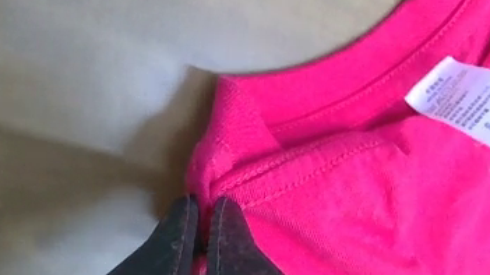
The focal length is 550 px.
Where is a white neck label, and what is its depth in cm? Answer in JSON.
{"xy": [473, 102], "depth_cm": 19.2}
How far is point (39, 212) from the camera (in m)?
0.146
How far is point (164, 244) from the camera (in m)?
0.107
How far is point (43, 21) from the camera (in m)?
0.136
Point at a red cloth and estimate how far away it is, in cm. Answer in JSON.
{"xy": [450, 211], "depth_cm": 20.6}
